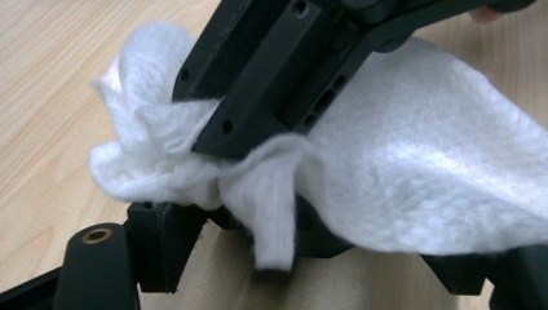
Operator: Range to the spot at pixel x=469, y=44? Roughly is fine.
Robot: around 16 centimeters
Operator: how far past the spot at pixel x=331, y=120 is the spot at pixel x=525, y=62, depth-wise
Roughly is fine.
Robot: around 8 centimeters
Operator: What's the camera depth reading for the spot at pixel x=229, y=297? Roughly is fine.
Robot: around 10 centimeters
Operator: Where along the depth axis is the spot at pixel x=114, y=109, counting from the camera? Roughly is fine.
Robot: around 7 centimeters
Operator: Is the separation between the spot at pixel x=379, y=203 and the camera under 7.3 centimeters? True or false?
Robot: true
